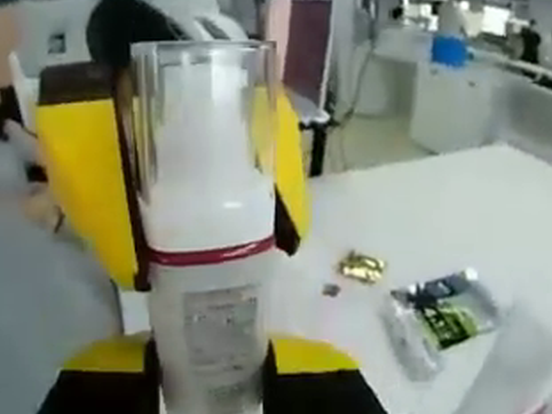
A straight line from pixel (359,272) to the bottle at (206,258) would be 18.8 inches long.
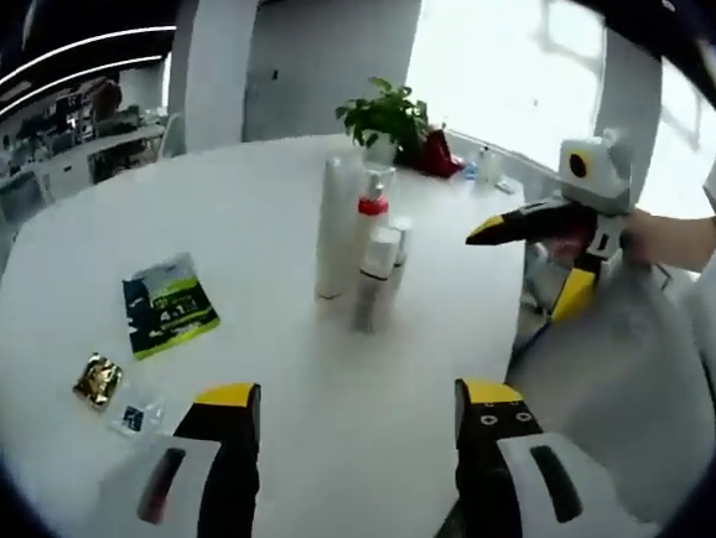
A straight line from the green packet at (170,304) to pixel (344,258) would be 9.0 inches long.
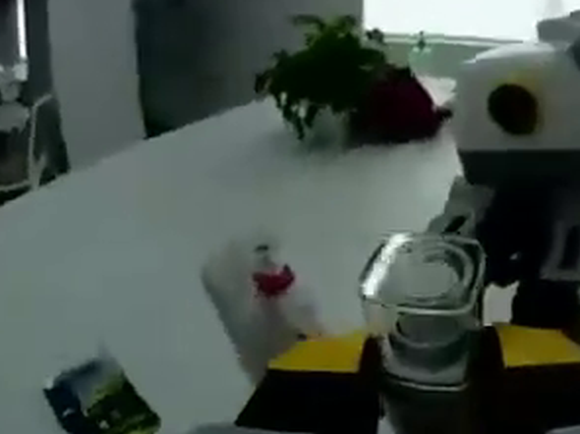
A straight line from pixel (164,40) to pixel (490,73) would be 153.6 inches long.
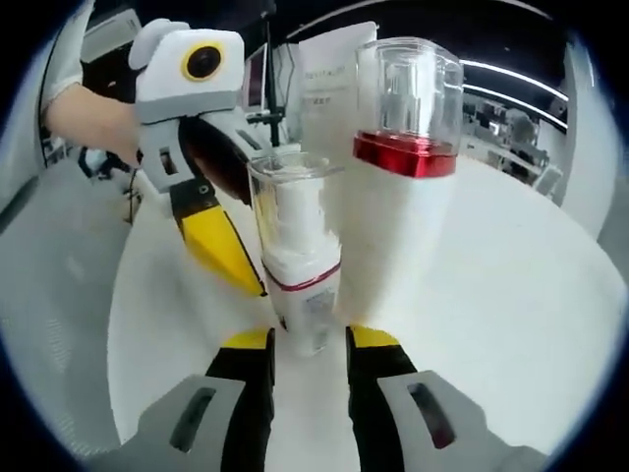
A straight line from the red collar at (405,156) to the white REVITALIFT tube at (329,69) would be 2.7 inches long.
